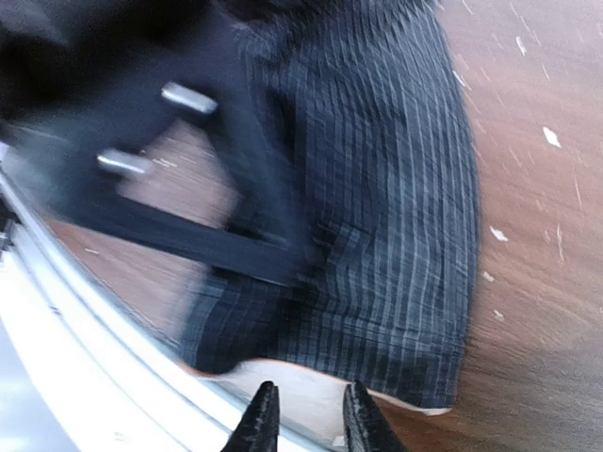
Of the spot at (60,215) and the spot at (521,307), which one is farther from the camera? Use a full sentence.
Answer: Looking at the spot at (521,307) and the spot at (60,215), the one further back is the spot at (521,307).
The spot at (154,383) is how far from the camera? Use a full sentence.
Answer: The z-distance from the camera to the spot at (154,383) is 16.4 cm.
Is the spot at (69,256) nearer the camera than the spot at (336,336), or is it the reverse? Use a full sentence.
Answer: Weighing the spot at (69,256) against the spot at (336,336) for camera distance, the nearer is the spot at (336,336).
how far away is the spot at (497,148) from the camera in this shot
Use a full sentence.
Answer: Along the camera's viewing axis, the spot at (497,148) is 13.9 cm out.
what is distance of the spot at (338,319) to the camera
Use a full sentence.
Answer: Along the camera's viewing axis, the spot at (338,319) is 13.9 cm out.
